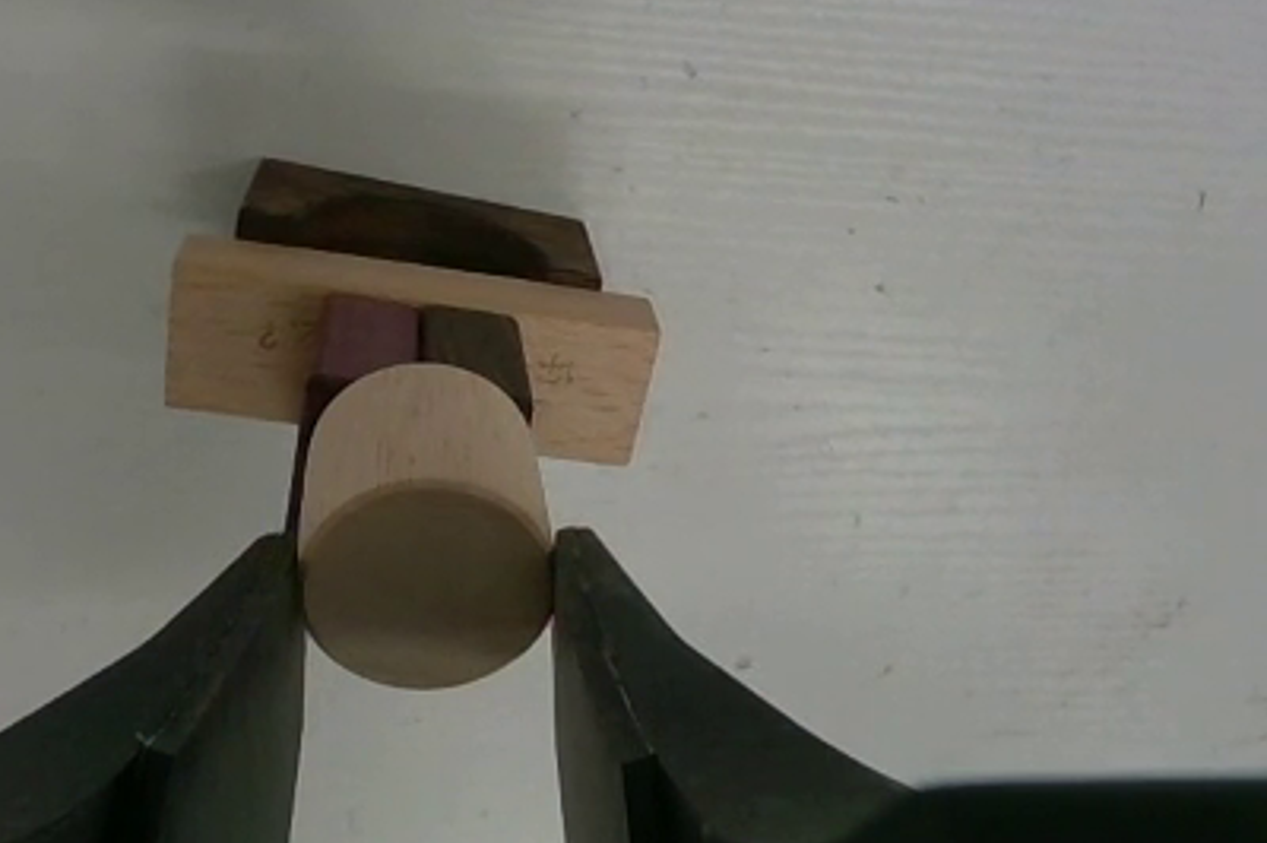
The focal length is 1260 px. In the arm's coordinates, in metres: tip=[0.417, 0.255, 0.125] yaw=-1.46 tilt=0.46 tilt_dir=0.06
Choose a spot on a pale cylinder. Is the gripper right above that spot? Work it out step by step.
Pale cylinder: at (422, 505)
Where the gripper would land: (431, 557)
Gap right in the picture ≈ -0.001 m
Gap up in the picture ≈ 0.011 m
Picture right, in the arm's axes = (cos(yaw), sin(yaw)) = (cos(-1.46), sin(-1.46)) = (0.111, -0.994)
Picture up, in the arm's axes = (-sin(yaw), cos(yaw)) = (0.994, 0.111)
Move = gap right × picture right + gap up × picture up = -0.001 × (0.111, -0.994) + 0.011 × (0.994, 0.111) = (0.011, 0.002) m
Target = tip + move = (0.417, 0.255) + (0.011, 0.002) = (0.428, 0.257) m
Distance to move = √(0.011² + 0.002²) = 0.011 m
Lined up (within 0.02 m)? 0.011 < 0.02, so yes
